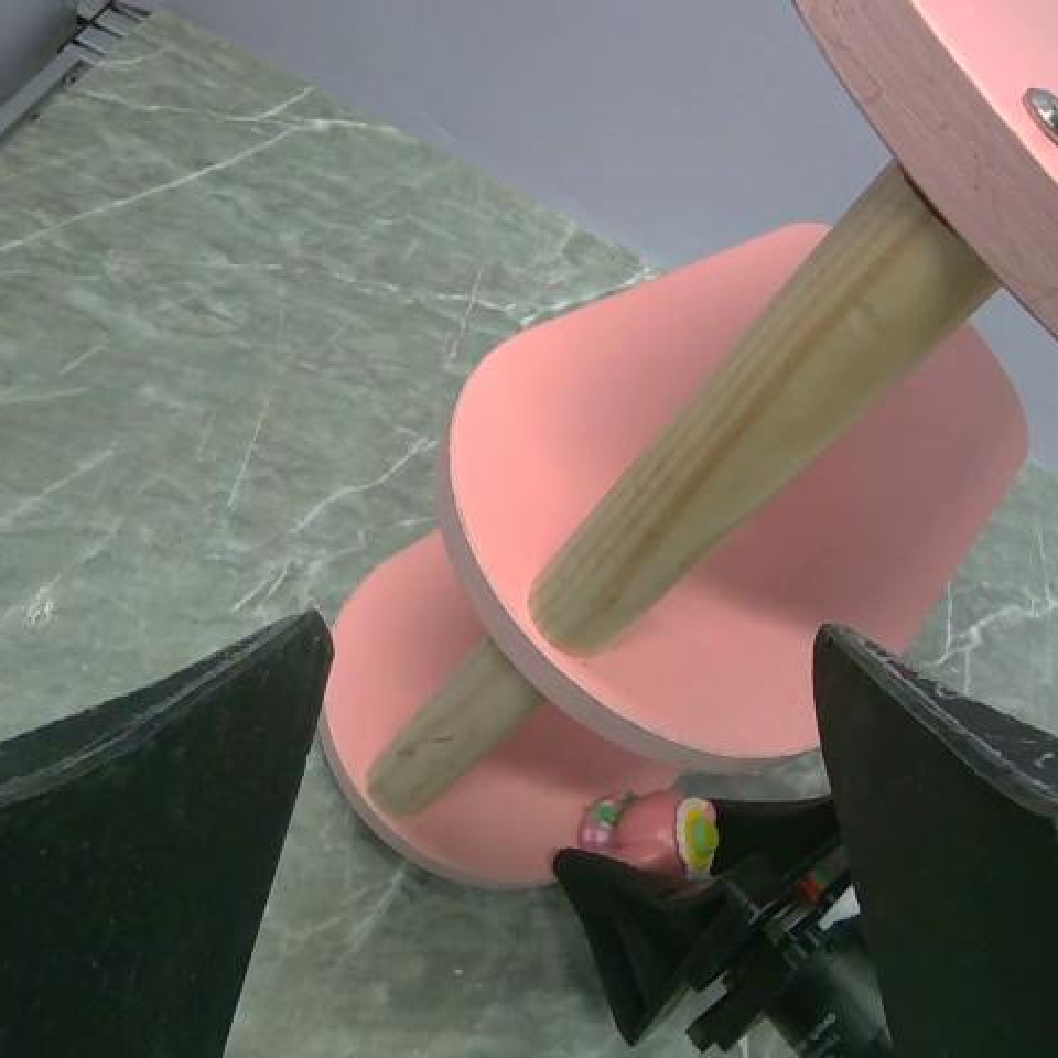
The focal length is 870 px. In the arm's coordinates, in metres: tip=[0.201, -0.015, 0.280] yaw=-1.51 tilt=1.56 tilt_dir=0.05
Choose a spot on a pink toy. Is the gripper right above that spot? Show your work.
Pink toy: at (660, 832)
Going straight down, the gripper lands at: (252, 955)
Offset right in the picture ≈ 0.141 m
Offset up in the picture ≈ 0.052 m
Picture right, in the arm's axes = (cos(yaw), sin(yaw)) = (cos(-1.51), sin(-1.51)) = (0.061, -0.998)
Picture up, in the arm's axes = (-sin(yaw), cos(yaw)) = (0.998, 0.061)
Move = offset right × picture right + offset up × picture up = 0.141 × (0.061, -0.998) + 0.052 × (0.998, 0.061) = (0.060, -0.138) m
Target = tip + move = (0.201, -0.015) + (0.060, -0.138) = (0.261, -0.153) m
Length of the move = √(0.060² + (-0.138)²) = 0.150 m
Lined up (within 0.02 m)? 0.150 ≥ 0.02, so no
